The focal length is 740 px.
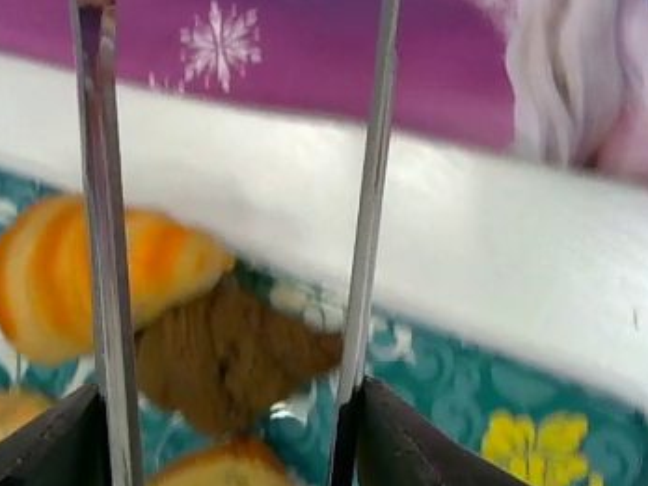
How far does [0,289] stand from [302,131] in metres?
0.157

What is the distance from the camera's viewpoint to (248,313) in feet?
1.054

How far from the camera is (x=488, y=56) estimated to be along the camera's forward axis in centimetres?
32.0

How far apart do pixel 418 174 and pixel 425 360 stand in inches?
3.31

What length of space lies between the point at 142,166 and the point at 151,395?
118mm

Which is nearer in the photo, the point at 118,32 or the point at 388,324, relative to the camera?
the point at 388,324

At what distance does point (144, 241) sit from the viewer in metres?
0.306

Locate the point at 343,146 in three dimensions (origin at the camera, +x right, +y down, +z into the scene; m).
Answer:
(0.008, -0.044, 0.348)

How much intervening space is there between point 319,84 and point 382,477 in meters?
0.245

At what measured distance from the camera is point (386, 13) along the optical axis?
329 millimetres

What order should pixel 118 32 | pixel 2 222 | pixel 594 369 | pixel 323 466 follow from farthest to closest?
pixel 2 222, pixel 118 32, pixel 323 466, pixel 594 369

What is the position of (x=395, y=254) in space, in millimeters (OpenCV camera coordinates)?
(32, 6, 341)

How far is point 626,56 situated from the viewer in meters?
0.306

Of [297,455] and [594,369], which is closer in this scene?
[594,369]

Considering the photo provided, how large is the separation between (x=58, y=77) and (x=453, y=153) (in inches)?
8.25

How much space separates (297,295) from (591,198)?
0.133 meters

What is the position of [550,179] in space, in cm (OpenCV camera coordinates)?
(9.6, -2.6, 32.6)

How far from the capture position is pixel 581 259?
32.2cm

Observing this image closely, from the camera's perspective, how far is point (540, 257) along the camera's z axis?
0.326 metres

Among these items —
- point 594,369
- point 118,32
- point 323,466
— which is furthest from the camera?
point 118,32

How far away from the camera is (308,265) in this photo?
13.78 inches

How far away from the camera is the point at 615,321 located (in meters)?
0.319

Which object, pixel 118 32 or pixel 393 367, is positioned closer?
pixel 393 367
